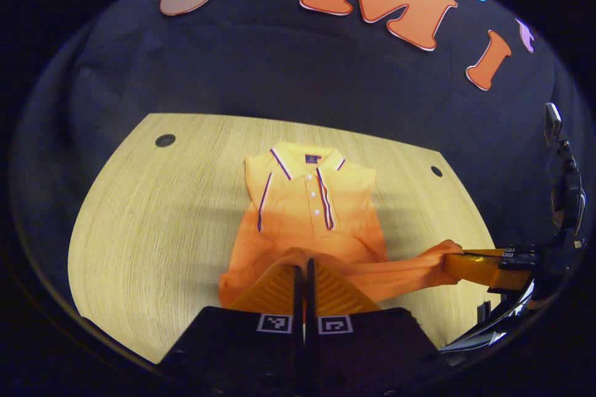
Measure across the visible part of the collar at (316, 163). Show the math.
Actual span ≈ 16.1 cm
Edge pixels: (275, 158), (341, 167)
Apparent span = √((341 - 275)² + (167 - 158)²) = 67 px
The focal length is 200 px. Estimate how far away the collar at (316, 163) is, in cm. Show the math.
Depth = focal length · actual span / apparent span = 200 · 16.1 / 67 = 48.1 cm
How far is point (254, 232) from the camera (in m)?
0.311
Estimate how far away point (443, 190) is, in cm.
54.0
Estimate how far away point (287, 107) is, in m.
0.517
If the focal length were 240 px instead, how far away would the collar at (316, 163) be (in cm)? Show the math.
Depth = focal length · actual span / apparent span = 240 · 16.1 / 67 = 57.7 cm
